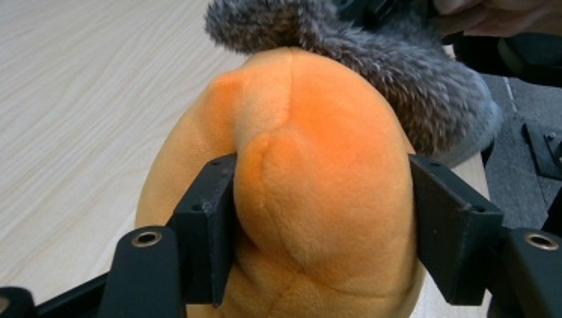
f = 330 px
<question>In the actual world, the plush @ (305, 202) is how far from the surface at (282, 18)? Reply in plain English.</question>
<answer>A straight line from the plush @ (305, 202) to the surface at (282, 18) would be 84 millimetres long.</answer>
<question>Depth of the surface at (508, 168) from the viewer? Reply in plain English.</question>
<answer>The distance between the lens and the surface at (508, 168) is 1177 millimetres.</answer>
<question>How far does the camera sit from the plush @ (305, 202)? Reply in plain English.</question>
<answer>The camera sees the plush @ (305, 202) at a depth of 73 millimetres.</answer>
<question>How far apart, point to point, are the surface at (443, 282) and the grey fur @ (394, 59)? Reply in plain English.</question>
<answer>The distance separating the surface at (443, 282) and the grey fur @ (394, 59) is roughly 82 millimetres.</answer>
